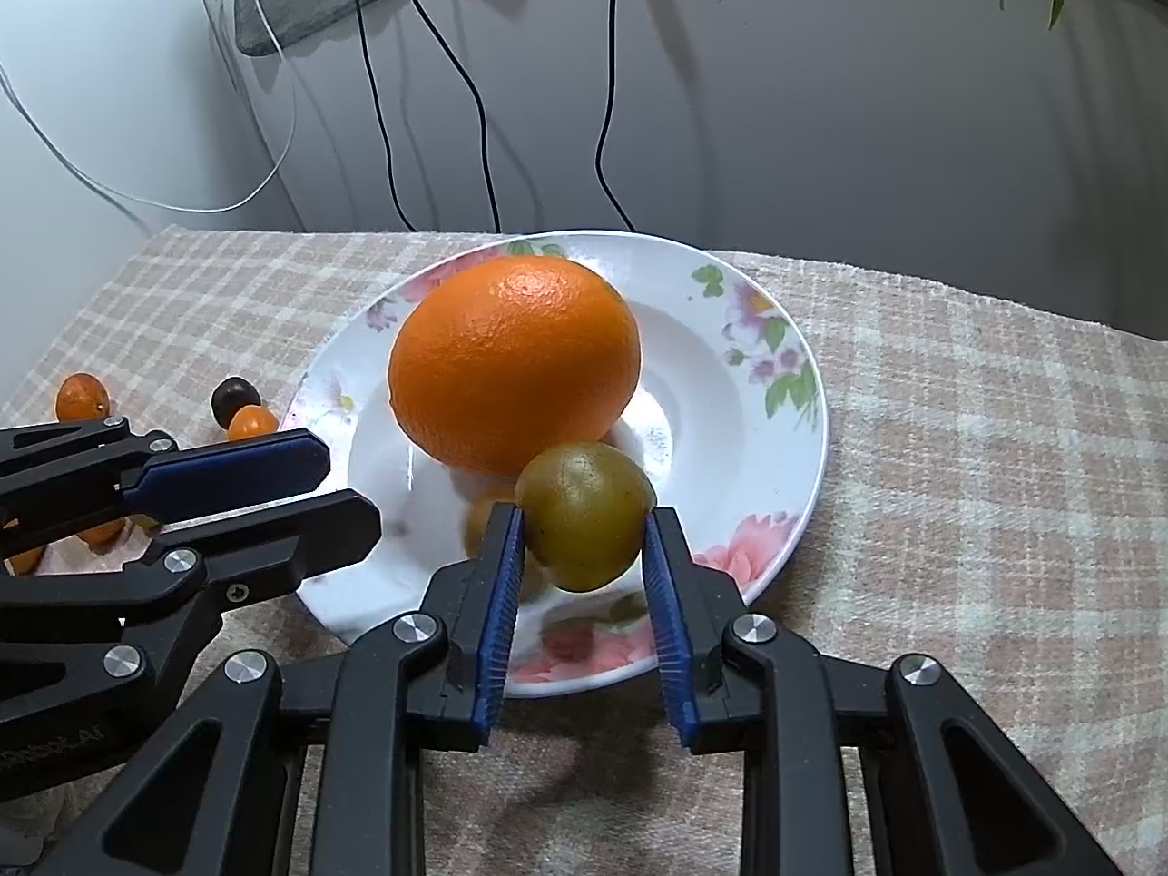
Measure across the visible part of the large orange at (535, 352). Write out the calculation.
Real size ≈ 7.4 cm
Edge pixels: (394, 412), (630, 312)
Size in the image = √((630 - 394)² + (412 - 312)²) = 256 px
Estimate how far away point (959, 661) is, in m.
0.117
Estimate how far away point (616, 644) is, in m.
0.117
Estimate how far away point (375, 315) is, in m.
0.211
